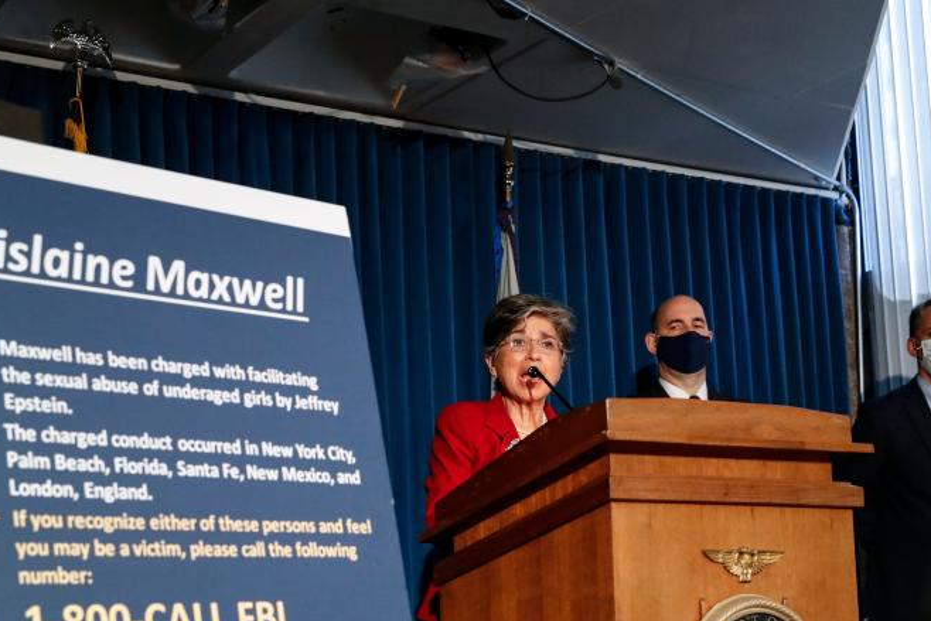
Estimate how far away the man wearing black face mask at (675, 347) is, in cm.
410.5
